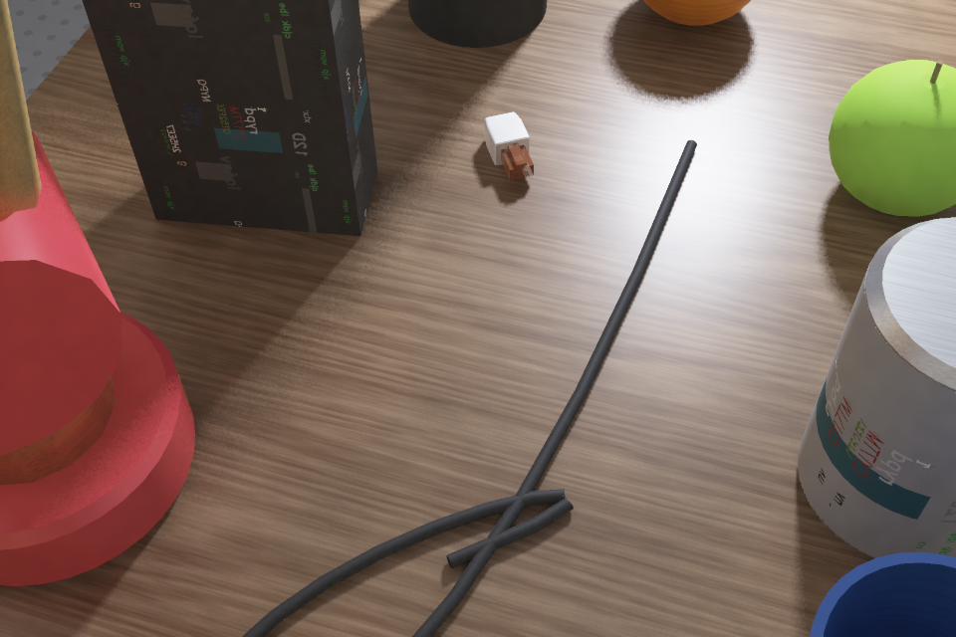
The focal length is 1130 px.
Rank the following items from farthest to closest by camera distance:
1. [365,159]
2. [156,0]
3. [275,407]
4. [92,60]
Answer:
1. [92,60]
2. [365,159]
3. [275,407]
4. [156,0]

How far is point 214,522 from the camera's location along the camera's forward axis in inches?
16.58

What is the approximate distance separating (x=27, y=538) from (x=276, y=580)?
0.086 m

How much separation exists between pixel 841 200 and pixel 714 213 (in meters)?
0.060

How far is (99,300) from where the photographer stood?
0.331 meters

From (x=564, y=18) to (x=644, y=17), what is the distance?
4.4 cm

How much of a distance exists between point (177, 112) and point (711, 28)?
0.294 metres

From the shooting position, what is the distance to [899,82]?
47.8 cm

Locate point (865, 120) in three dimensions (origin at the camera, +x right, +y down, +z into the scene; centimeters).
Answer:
(16.5, -8.4, 47.9)

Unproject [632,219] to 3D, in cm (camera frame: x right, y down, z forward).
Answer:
(7.1, -4.5, 51.6)

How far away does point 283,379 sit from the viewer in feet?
1.515

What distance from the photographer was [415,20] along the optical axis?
0.606 metres

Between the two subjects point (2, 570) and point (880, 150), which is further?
point (880, 150)

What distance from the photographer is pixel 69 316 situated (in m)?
0.329

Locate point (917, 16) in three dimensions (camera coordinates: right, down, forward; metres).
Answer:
(0.237, -0.163, 0.608)

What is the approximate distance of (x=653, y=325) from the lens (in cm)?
47.7

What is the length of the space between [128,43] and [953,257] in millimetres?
310

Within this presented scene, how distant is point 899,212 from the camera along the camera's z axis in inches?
19.47

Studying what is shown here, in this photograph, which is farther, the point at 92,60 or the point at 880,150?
the point at 92,60

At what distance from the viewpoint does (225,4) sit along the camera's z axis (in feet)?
1.377

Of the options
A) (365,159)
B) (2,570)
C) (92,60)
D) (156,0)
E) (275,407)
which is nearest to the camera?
(2,570)

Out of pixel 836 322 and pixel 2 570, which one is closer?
pixel 2 570

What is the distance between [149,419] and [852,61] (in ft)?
1.306
